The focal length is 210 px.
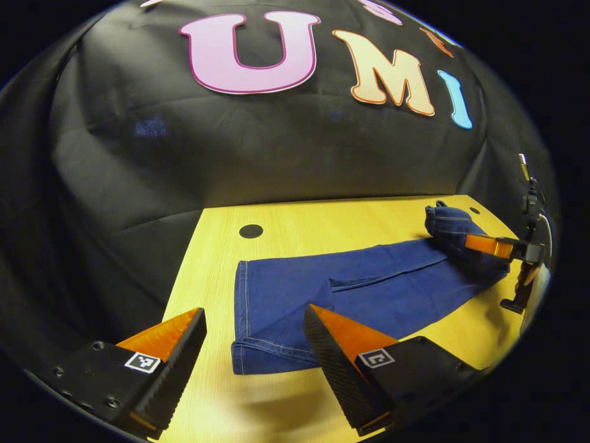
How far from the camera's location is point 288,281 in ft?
1.098

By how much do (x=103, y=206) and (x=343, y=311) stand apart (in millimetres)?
647

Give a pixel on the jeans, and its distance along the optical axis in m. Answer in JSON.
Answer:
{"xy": [343, 293], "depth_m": 0.314}

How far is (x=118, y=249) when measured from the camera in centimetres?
47.2

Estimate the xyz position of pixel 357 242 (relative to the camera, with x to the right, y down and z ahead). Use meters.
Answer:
(0.145, 0.052, 0.459)

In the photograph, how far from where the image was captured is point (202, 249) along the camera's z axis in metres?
0.401

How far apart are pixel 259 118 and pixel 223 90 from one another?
11.0 centimetres

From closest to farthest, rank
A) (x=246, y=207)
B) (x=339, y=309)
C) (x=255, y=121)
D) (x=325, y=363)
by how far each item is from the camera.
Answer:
(x=325, y=363) < (x=339, y=309) < (x=255, y=121) < (x=246, y=207)

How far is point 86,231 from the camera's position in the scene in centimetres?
38.0

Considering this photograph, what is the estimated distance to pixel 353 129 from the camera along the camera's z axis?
0.459m

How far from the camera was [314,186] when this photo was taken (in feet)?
1.800

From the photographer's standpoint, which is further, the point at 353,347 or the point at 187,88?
the point at 187,88

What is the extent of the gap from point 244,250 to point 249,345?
22.6cm

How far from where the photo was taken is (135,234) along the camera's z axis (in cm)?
47.4

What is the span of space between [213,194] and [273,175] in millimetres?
164

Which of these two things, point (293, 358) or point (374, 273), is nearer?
point (293, 358)

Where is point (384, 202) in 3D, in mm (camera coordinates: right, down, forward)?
(289, -67, 615)

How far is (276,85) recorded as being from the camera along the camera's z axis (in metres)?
0.355
